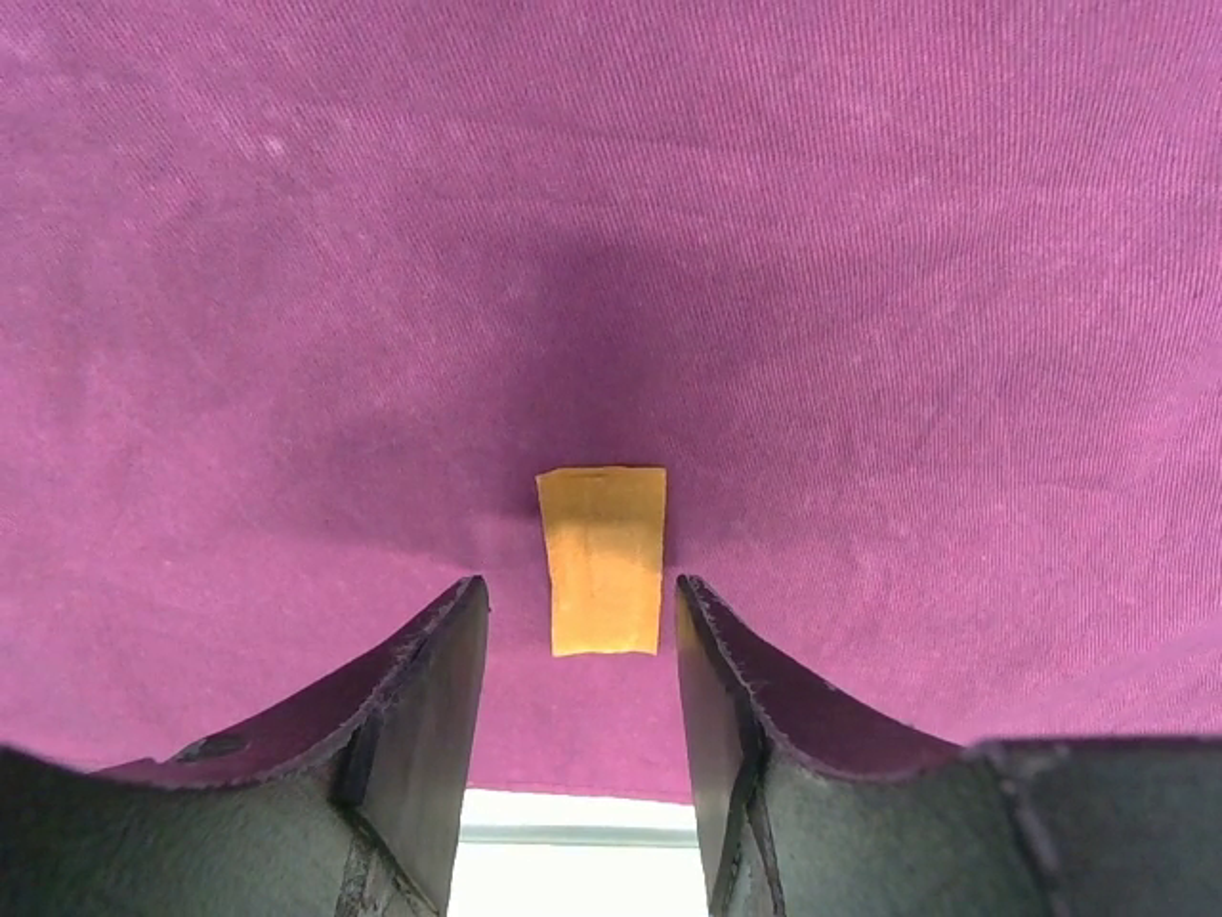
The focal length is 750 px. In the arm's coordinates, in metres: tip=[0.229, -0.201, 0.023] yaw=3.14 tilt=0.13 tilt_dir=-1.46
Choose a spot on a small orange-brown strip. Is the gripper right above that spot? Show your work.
Small orange-brown strip: at (604, 514)
Spot straight below the gripper: (584, 556)
Error right in the image ≈ 0.004 m
Error up in the image ≈ 0.012 m
Image right, in the arm's axes = (cos(yaw), sin(yaw)) = (cos(3.14), sin(3.14)) = (-1.000, 0.002)
Image up, in the arm's axes = (-sin(yaw), cos(yaw)) = (-0.002, -1.000)
Move = error right × image right + error up × image up = 0.004 × (-1.000, 0.002) + 0.012 × (-0.002, -1.000) = (-0.004, -0.012) m
New position = tip + move = (0.229, -0.201) + (-0.004, -0.012) = (0.225, -0.213) m
Length of the move = √((-0.004)² + (-0.012)²) = 0.013 m
Lined up (within 0.02 m)? 0.013 < 0.02, so yes
